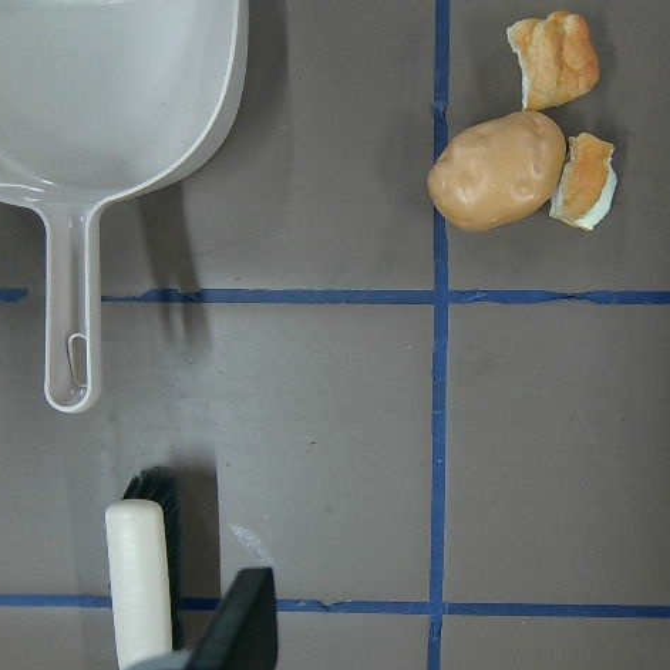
the dustpan handle at [73, 226] distance to camera:
41 centimeters
the brush handle at [137, 541] depth estimate:
45 centimeters
the dustpan handle at [73, 226] breadth:
3 centimeters
length (the dustpan handle at [73, 226]):
13 centimeters
